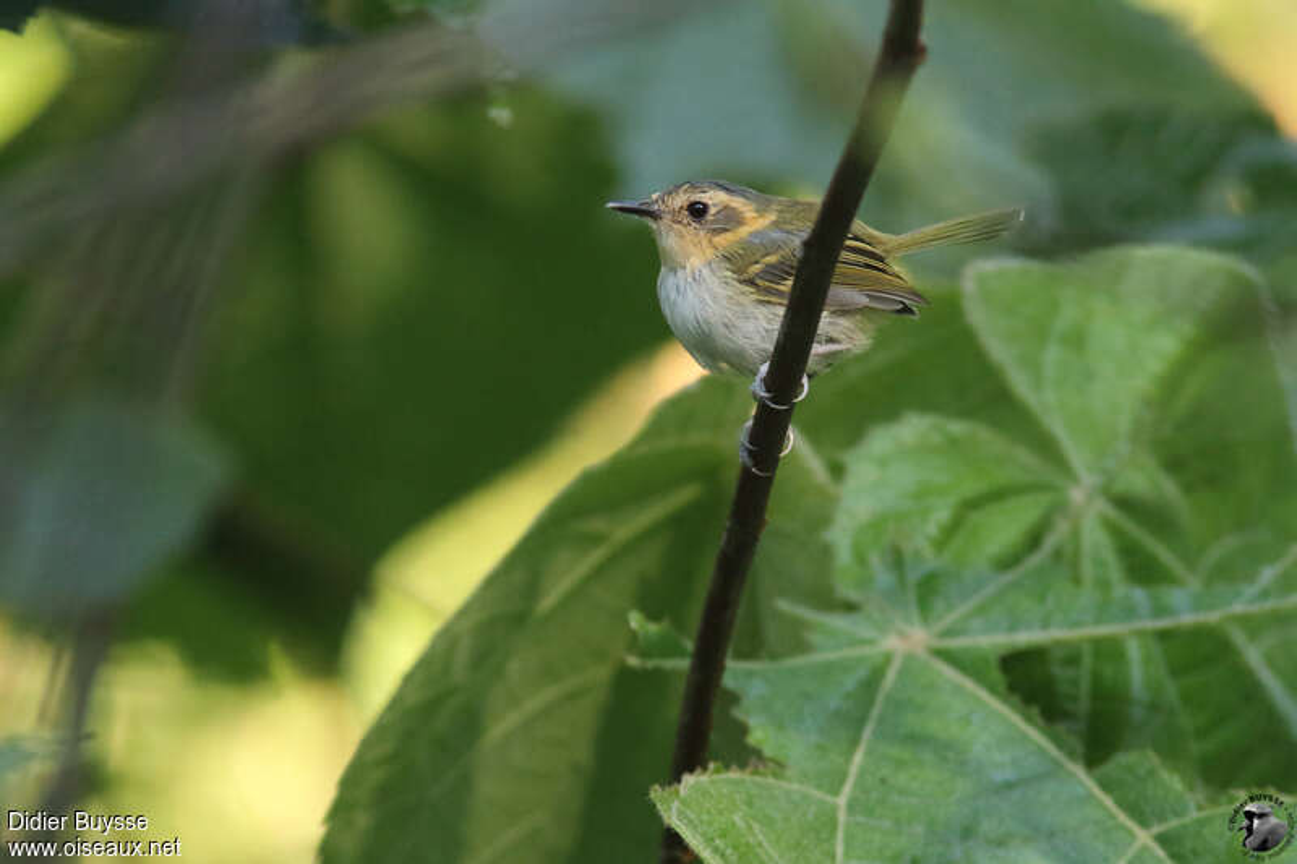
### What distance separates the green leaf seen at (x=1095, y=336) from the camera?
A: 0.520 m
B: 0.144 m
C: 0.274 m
A

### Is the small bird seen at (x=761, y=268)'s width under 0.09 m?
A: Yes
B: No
A

